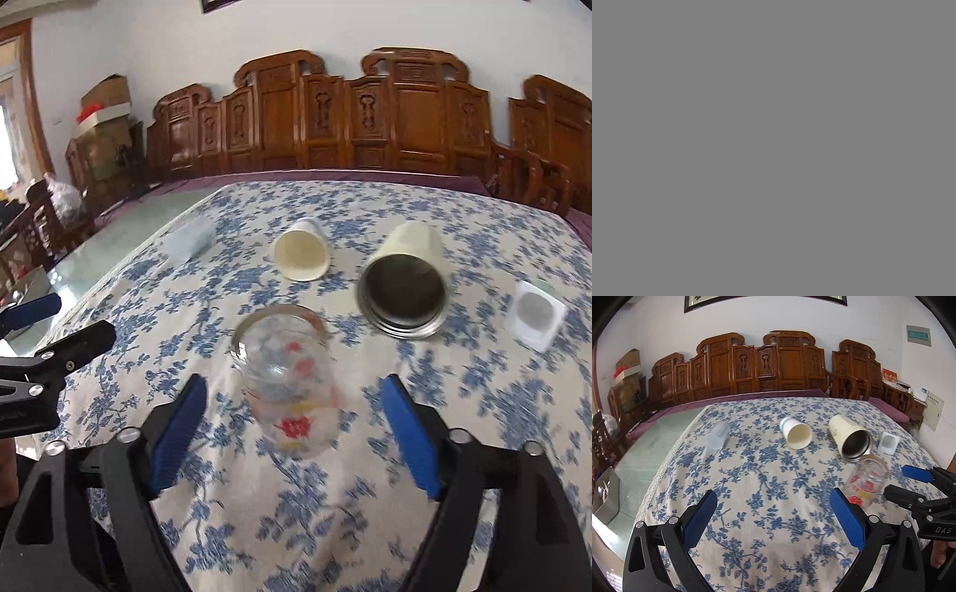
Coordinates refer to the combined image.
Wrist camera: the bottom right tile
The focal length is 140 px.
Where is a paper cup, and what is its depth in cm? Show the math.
Location: (796, 434)
Edge pixels: (784, 437), (809, 425)
Span in the image = √((809 − 784)² + (437 − 425)²) = 28 px
Actual span ≈ 6.9 cm
Distance = focal length × actual span ÷ span in the image = 140 × 6.9 ÷ 28 = 34.5 cm
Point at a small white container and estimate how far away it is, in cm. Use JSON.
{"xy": [888, 442], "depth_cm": 31.9}
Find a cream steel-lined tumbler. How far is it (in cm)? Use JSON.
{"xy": [851, 439], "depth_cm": 31.8}
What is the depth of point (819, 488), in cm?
25.9
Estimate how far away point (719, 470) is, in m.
0.307
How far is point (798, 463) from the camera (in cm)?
31.8
